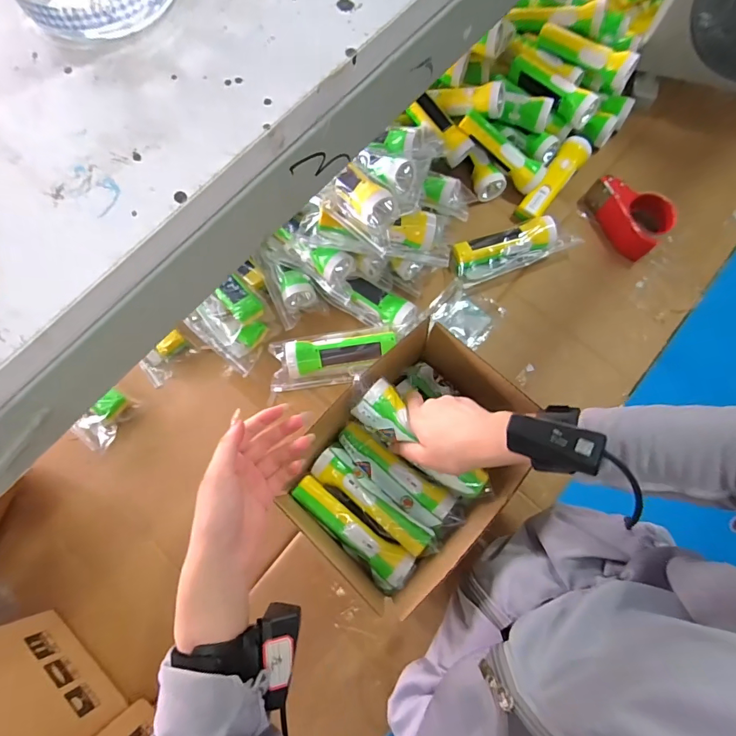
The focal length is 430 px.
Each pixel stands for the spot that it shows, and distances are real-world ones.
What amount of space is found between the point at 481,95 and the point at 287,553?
30.79 inches

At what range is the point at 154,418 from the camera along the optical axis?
0.675 metres

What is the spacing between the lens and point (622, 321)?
0.700 metres

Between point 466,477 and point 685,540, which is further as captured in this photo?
point 685,540

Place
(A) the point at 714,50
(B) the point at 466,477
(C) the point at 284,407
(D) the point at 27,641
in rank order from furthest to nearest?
(A) the point at 714,50 → (D) the point at 27,641 → (B) the point at 466,477 → (C) the point at 284,407

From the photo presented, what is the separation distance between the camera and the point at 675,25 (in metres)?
0.705

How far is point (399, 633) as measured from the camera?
59.3 centimetres

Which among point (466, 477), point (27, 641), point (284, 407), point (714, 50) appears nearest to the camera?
point (284, 407)

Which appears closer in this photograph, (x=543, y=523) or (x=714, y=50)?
(x=543, y=523)

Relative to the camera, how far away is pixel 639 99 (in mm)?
809

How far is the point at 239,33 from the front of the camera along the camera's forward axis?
7.89 inches

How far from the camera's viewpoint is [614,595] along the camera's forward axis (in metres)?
0.327

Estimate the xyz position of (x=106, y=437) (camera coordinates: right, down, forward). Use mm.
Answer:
(-398, 106, 655)

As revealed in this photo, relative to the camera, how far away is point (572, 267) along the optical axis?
28.91 inches

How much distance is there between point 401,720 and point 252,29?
1.895 feet

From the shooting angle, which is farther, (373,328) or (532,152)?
(532,152)

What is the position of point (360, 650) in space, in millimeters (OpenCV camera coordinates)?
(-10, 383, 584)

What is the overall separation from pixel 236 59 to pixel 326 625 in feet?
2.066

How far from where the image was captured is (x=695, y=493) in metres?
0.314

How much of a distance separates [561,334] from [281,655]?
59.4 centimetres

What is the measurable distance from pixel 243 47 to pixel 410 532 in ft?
1.541

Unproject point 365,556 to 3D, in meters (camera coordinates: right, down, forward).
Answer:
(-0.003, 0.223, 0.510)

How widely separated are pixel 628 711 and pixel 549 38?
920 mm
